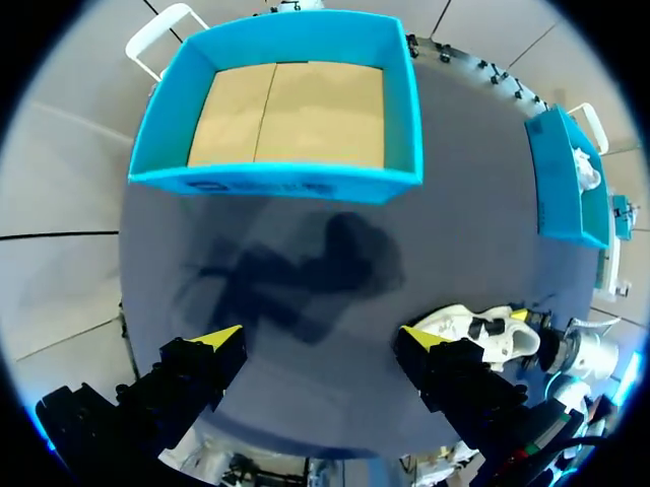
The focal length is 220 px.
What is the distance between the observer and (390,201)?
323 millimetres

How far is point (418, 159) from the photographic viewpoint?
0.182 meters

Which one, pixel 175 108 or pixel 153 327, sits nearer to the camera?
pixel 175 108

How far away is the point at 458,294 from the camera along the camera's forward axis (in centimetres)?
32.6

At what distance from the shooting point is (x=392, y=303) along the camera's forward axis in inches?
13.07

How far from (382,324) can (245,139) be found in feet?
1.293

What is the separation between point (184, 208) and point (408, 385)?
0.553 metres

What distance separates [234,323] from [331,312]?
0.176 m

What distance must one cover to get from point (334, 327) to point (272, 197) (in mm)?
234

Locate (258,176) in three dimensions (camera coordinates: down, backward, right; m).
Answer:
(-0.077, -0.211, -0.068)

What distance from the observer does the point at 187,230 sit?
0.339m

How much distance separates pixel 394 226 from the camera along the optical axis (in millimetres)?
325

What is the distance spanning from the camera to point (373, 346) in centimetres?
33.8

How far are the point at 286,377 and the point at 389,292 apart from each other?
0.809 ft

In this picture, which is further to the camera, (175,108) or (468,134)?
(468,134)

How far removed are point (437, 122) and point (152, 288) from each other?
666mm

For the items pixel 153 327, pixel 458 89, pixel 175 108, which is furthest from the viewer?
pixel 153 327

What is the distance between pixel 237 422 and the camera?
0.365 m

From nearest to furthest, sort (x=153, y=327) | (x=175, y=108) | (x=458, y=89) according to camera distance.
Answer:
(x=175, y=108) < (x=458, y=89) < (x=153, y=327)

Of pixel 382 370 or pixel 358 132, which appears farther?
pixel 382 370

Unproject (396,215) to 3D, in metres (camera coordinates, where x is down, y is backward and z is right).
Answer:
(-0.052, -0.324, 0.116)

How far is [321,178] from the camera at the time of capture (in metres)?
0.208

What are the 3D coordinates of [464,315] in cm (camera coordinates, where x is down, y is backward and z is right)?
(11.5, -30.1, 24.5)
